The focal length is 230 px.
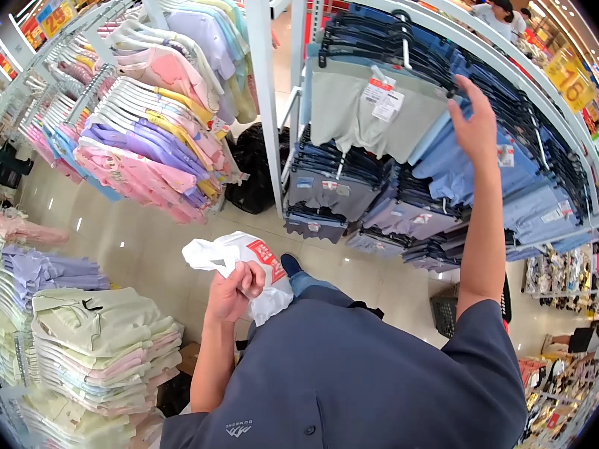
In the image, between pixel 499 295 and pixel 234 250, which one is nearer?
pixel 499 295

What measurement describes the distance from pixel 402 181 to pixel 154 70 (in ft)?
2.744

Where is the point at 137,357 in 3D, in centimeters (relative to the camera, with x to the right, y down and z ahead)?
(-50.2, 41.8, 49.3)

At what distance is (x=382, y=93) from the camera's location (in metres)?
0.378

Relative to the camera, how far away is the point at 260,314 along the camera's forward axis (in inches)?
16.33

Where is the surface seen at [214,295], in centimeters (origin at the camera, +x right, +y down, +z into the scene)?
(-14.1, 11.8, 35.3)

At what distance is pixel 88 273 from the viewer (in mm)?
832

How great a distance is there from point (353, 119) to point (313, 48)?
0.646 ft

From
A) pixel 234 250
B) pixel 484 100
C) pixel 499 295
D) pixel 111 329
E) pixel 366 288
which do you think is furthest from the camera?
pixel 366 288

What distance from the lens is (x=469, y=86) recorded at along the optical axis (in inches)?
9.19

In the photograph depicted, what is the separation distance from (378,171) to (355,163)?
0.079m

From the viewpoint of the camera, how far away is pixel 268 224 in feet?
4.625

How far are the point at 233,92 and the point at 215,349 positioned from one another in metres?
0.945

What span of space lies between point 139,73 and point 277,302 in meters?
0.775

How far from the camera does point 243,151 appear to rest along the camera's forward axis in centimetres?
143.3

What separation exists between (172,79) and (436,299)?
1807 mm

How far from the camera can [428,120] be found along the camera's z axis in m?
0.413

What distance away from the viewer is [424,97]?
356mm

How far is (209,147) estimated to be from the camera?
27.00 inches

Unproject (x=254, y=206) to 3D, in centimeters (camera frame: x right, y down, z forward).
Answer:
(-28.1, -11.4, 143.0)

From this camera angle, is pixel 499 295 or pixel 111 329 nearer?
pixel 499 295

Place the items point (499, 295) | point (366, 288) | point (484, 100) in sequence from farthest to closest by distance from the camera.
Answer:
point (366, 288) > point (499, 295) > point (484, 100)

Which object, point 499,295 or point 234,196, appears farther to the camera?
point 234,196
